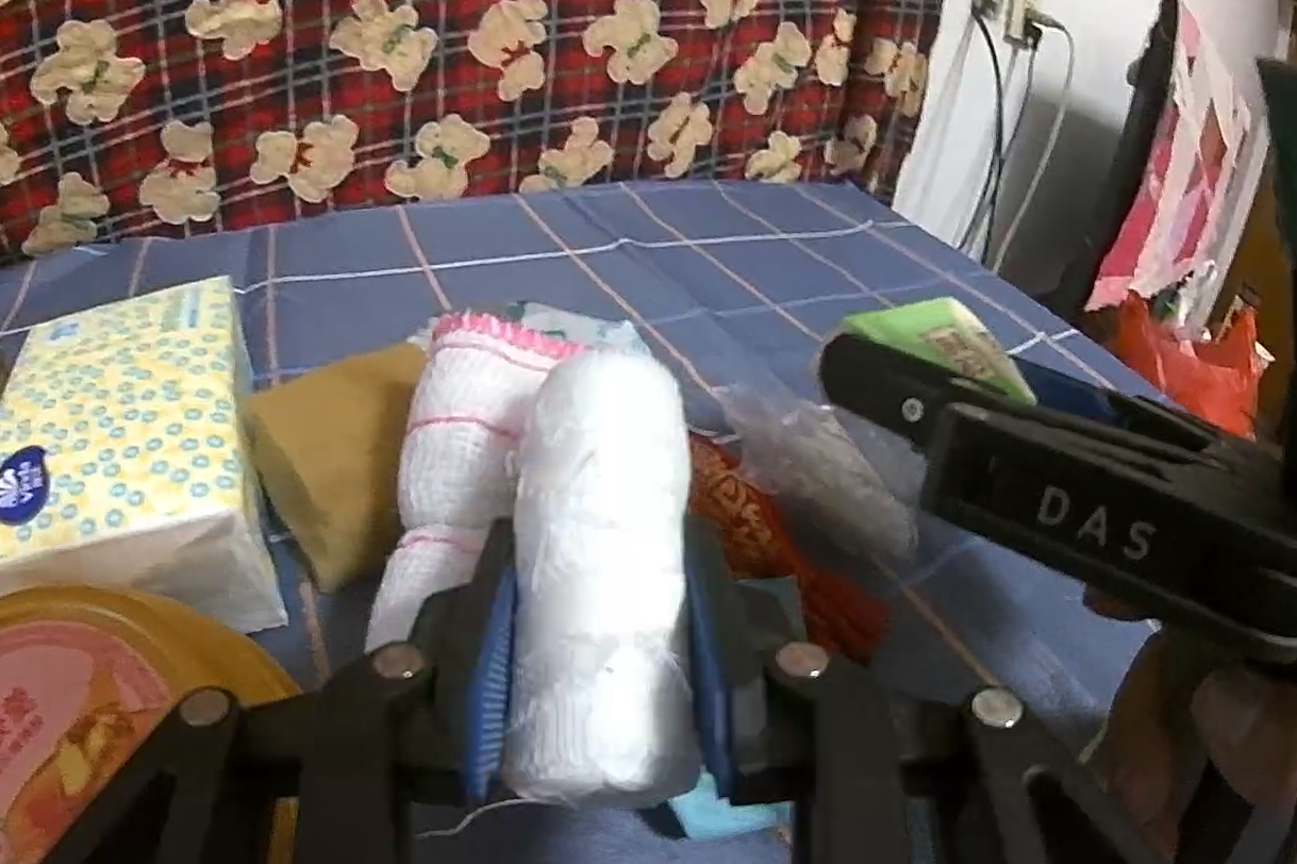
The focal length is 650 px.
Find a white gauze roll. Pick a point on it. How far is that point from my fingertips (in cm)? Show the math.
Where the fingertips would meet: pixel (599, 542), depth ≈ 13.1 cm
White gauze roll: pixel (598, 728), depth ≈ 7.7 cm
Ahead = object depth - fingertip depth = 7.7 - 13.1 = -5.4 cm
Right of the fingertips ≈ 0.0 cm
Down from the fingertips ≈ 1.2 cm
Distance = √(ahead² + right² + down²) = √((-5.4)² + 0.0² + 1.2²) = 5.5 cm
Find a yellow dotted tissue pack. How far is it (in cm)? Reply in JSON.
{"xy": [114, 474], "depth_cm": 12.7}
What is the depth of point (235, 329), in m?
0.20
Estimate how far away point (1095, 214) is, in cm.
65.4
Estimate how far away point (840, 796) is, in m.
0.05
